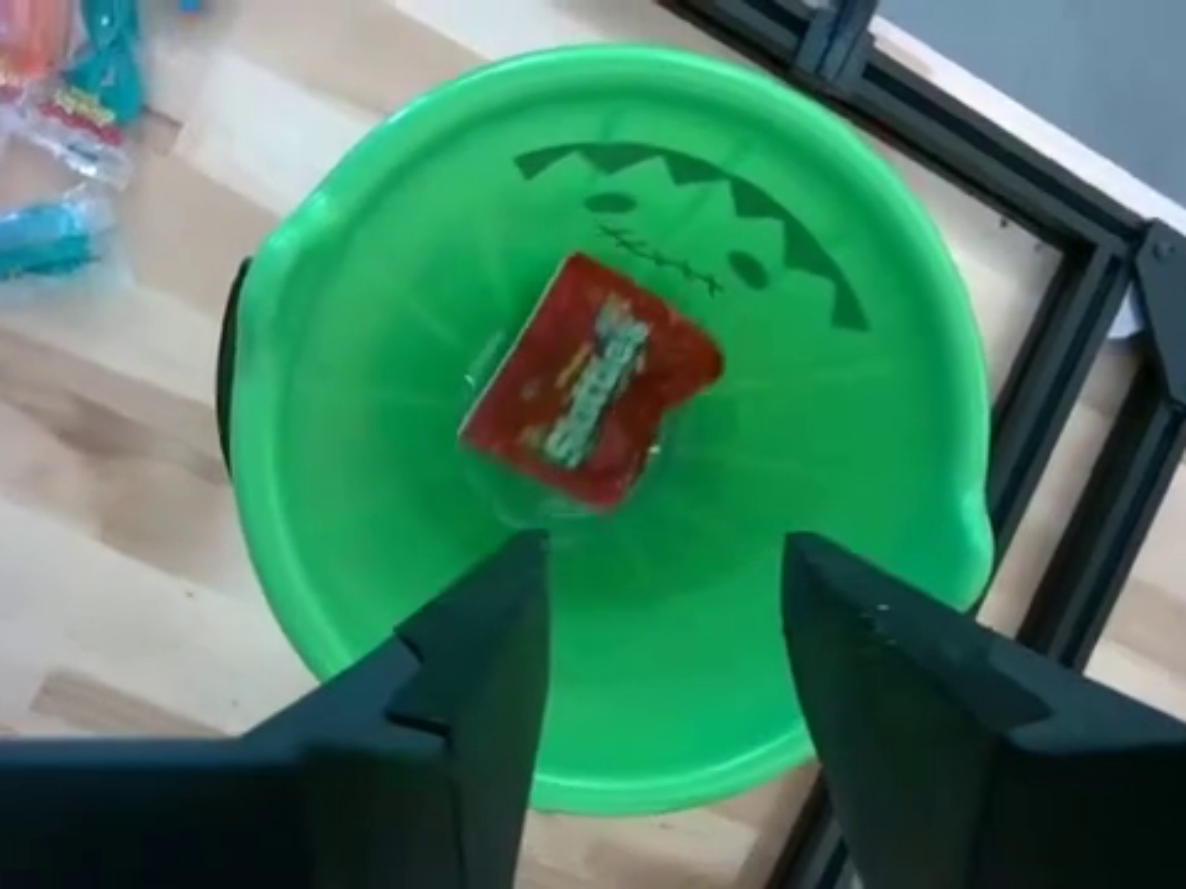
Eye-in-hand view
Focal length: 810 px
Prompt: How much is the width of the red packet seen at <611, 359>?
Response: ~6.0 centimeters

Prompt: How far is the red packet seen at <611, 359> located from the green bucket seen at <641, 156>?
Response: ~9.7 centimeters

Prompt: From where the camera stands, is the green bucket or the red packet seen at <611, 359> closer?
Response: the green bucket

